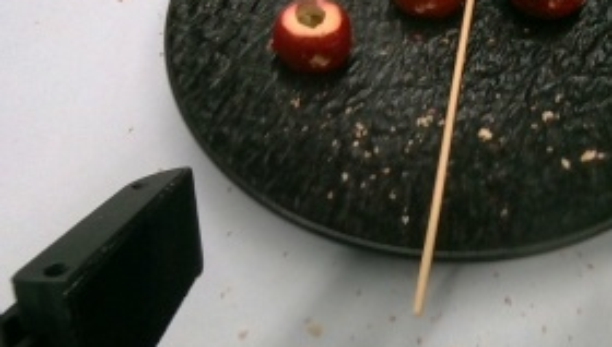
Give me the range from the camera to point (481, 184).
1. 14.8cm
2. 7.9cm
1
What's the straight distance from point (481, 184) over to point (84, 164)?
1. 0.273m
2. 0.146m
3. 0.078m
2
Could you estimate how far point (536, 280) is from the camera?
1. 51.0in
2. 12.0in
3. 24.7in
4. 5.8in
4
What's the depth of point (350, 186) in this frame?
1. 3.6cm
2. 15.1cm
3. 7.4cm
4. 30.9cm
2
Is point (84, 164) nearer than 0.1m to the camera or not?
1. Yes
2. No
2
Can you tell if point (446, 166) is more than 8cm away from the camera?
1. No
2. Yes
2
